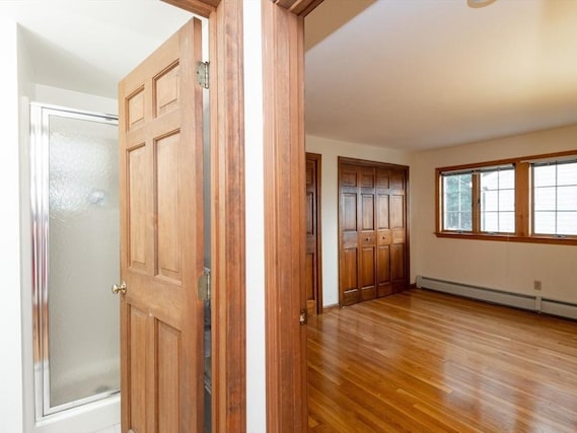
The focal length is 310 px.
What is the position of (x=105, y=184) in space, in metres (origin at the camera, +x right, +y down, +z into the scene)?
(-1.22, -0.22, 2.05)

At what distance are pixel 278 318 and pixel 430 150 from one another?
4.88 m

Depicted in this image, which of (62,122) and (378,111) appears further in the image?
(378,111)

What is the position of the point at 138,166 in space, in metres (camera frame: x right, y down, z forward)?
(-0.69, -0.23, 1.42)

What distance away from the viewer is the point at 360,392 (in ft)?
7.43

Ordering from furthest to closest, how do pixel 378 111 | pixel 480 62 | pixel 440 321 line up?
pixel 440 321, pixel 378 111, pixel 480 62

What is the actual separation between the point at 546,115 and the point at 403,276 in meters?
2.80

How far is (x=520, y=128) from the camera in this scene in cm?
386

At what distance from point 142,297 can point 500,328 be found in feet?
12.4

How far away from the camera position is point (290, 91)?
1.02m

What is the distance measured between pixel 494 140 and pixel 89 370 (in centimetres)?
517

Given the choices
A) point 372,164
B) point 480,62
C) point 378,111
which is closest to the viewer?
point 480,62

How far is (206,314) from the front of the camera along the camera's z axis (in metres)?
1.21

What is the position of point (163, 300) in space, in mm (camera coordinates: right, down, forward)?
(-504, 339, 1245)

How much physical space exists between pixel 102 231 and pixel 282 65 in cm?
178

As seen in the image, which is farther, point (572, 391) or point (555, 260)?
point (555, 260)

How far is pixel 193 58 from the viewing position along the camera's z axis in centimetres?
110

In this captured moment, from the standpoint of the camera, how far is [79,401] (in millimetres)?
1862

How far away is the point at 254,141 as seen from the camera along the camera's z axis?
3.51 ft

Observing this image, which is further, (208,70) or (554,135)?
(554,135)

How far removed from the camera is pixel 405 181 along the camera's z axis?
203 inches

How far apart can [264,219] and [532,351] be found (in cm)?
328

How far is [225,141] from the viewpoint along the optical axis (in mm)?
1055
